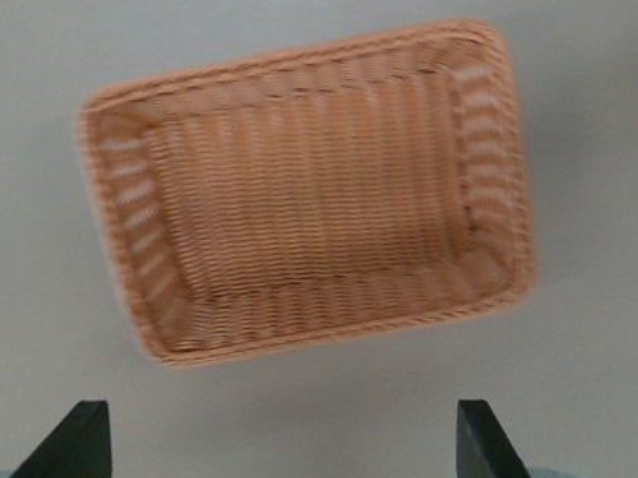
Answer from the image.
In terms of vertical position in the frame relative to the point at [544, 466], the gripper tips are further up.
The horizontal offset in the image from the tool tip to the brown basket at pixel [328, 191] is 16 mm to the right.
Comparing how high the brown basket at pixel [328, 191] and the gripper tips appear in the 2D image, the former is higher.
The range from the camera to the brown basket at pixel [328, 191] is 540 mm.
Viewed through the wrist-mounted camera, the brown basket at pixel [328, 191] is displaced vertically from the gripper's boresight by 29 mm up.
